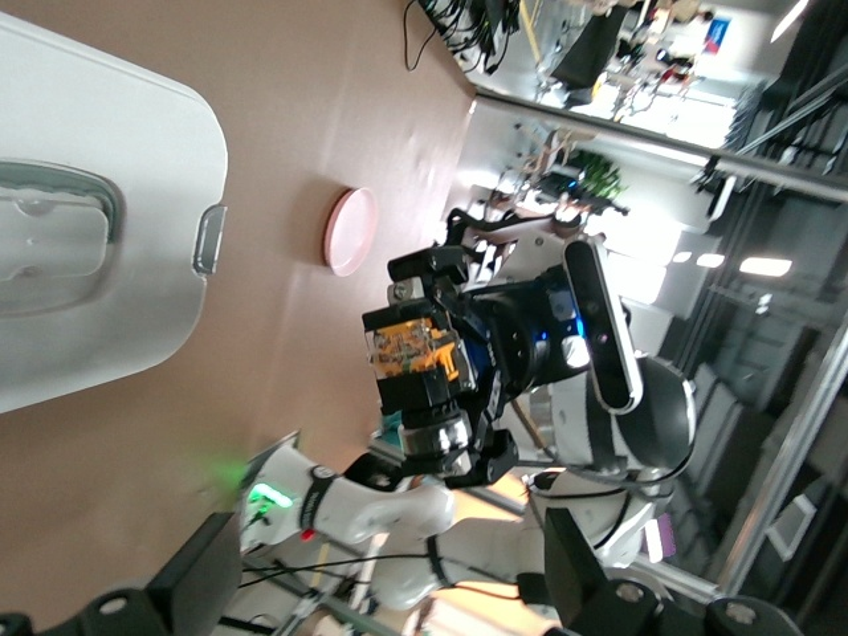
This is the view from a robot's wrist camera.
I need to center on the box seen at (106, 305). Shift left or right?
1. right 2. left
2. left
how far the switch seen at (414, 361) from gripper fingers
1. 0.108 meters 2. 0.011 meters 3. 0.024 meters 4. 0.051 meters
1. 0.108 meters
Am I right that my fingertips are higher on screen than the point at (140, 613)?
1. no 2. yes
2. yes
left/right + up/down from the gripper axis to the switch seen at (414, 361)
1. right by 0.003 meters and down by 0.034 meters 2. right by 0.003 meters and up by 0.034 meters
2. right by 0.003 meters and up by 0.034 meters
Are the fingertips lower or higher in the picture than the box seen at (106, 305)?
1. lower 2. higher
1. lower
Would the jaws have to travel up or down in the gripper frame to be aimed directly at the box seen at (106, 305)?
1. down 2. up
2. up
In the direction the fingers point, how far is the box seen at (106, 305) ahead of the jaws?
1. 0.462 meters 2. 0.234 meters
2. 0.234 meters
